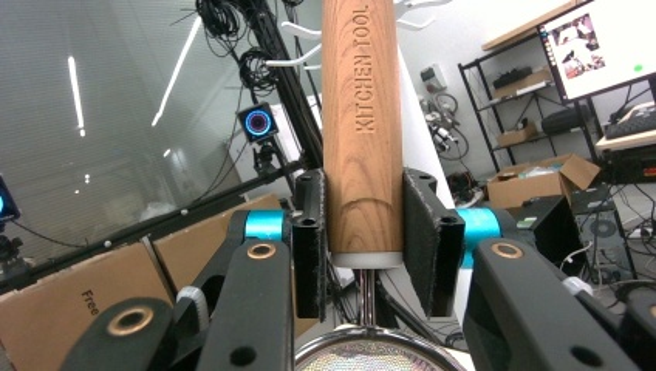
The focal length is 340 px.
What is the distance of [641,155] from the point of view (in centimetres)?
202.6

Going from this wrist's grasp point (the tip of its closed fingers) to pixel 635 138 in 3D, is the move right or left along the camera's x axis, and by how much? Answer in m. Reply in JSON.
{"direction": "right", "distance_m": 0.987}

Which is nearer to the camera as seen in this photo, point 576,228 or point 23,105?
point 576,228

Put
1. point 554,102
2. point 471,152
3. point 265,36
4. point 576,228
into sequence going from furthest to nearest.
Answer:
point 471,152 > point 554,102 > point 576,228 > point 265,36

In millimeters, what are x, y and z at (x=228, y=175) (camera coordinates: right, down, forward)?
(-774, -73, 2617)

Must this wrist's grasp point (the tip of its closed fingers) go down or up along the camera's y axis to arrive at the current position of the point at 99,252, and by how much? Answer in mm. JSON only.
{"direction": "down", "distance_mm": 201}

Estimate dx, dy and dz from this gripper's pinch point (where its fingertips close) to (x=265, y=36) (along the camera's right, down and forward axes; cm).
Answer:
(-25.8, -60.1, 122.7)

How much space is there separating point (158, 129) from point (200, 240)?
1.148m

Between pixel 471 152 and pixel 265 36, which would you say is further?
pixel 471 152

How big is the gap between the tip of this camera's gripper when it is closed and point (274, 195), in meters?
2.084

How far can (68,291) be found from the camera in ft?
4.992

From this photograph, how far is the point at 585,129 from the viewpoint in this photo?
7.236 ft

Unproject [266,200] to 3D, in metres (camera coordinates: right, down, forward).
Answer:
(-0.381, 0.096, 2.114)

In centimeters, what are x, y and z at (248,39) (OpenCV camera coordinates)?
(-33.6, -61.6, 141.7)

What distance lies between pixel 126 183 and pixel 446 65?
2.709 m

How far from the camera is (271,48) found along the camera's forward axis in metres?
1.345

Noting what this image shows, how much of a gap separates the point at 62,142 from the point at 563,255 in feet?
9.649

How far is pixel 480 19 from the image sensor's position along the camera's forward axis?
2.578 metres

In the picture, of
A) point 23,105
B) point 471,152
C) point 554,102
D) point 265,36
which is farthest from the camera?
point 471,152

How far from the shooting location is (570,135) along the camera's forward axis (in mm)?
2360

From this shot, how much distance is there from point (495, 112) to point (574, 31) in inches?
61.11

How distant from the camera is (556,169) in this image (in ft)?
6.885

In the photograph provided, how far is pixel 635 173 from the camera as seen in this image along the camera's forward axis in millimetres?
2057

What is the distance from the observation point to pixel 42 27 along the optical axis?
2256 millimetres

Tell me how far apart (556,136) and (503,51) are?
748 mm

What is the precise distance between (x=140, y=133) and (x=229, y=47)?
1472mm

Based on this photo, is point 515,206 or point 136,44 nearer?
point 515,206
